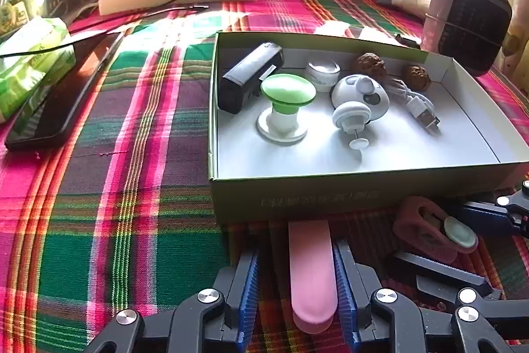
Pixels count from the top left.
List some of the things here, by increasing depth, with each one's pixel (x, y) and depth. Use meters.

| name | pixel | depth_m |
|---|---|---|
| black rectangular device | [243, 81] | 0.160 |
| green and white stand | [280, 123] | 0.167 |
| white round gadget | [351, 117] | 0.168 |
| white round gadget | [362, 89] | 0.185 |
| white USB cable | [420, 106] | 0.204 |
| brown walnut | [371, 64] | 0.208 |
| brown walnut | [416, 77] | 0.221 |

